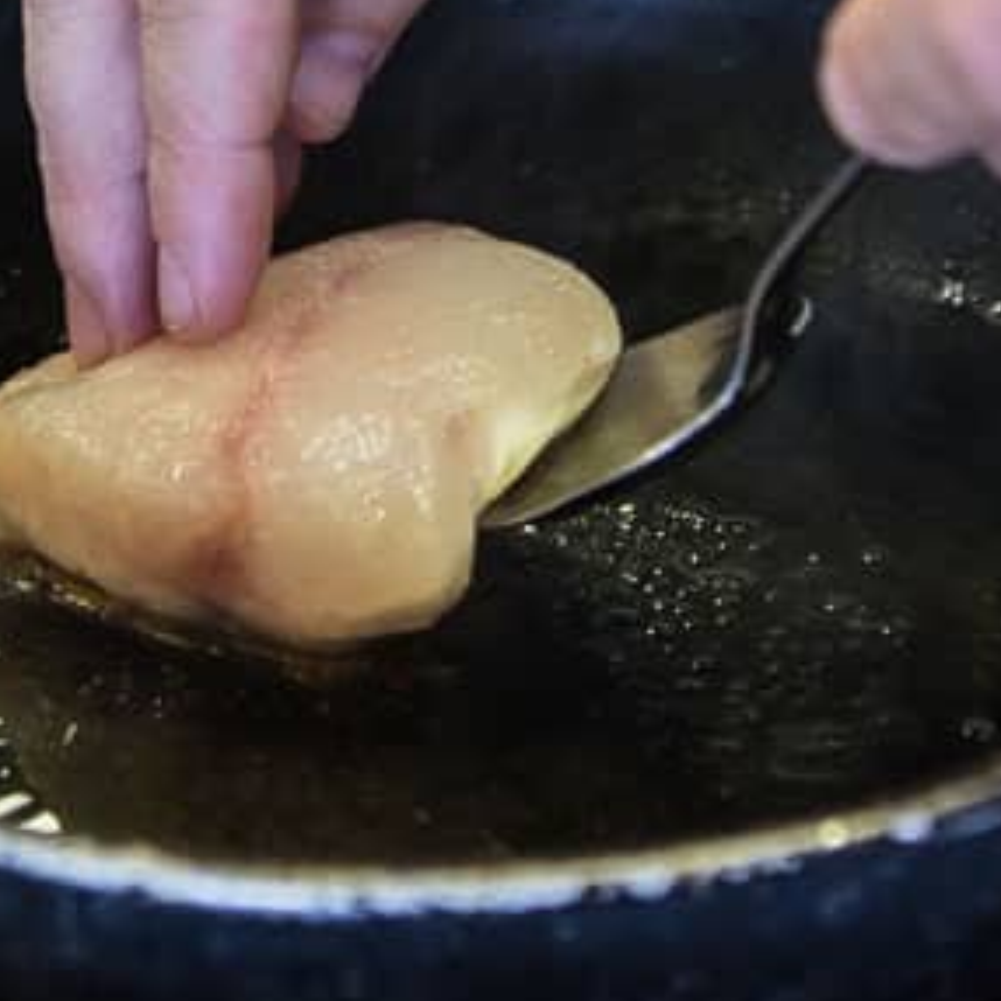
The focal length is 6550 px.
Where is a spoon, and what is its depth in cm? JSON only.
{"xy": [677, 379], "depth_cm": 94.8}
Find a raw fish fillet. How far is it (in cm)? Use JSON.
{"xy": [302, 432], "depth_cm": 90.8}
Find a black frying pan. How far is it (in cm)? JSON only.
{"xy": [600, 673], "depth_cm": 90.1}
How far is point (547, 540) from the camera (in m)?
0.930
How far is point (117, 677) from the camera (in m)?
0.906
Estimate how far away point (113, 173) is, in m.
0.936
